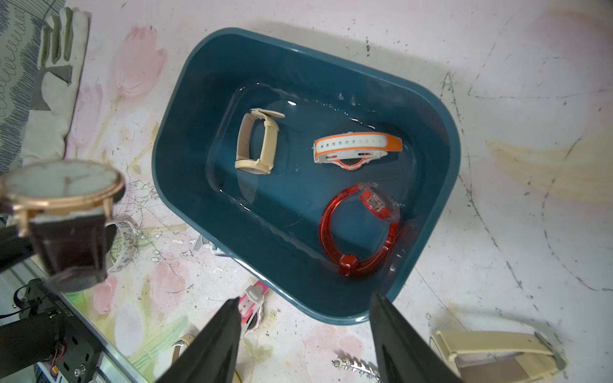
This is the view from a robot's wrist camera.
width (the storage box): 0.163 m
